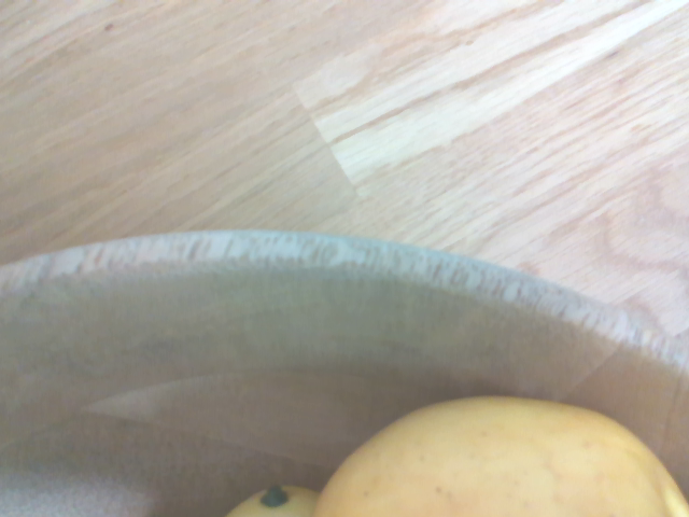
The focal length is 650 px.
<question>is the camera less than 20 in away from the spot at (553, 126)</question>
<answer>Yep</answer>
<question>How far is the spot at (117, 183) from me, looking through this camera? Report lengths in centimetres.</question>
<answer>~23.9 cm</answer>
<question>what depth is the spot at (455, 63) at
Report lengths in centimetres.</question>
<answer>~24.1 cm</answer>
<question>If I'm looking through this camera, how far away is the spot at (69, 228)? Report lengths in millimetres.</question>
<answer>~237 mm</answer>
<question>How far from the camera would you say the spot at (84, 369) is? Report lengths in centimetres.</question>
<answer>~13.9 cm</answer>
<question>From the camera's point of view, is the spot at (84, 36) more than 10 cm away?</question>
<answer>Yep</answer>
